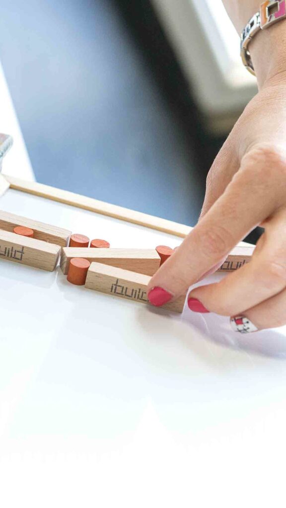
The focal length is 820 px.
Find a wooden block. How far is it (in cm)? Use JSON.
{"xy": [125, 285], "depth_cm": 39.9}
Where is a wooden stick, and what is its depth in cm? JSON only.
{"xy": [99, 207], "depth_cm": 50.1}
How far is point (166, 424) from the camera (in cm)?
32.3
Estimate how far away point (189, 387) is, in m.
0.34
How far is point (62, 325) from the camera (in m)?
0.36
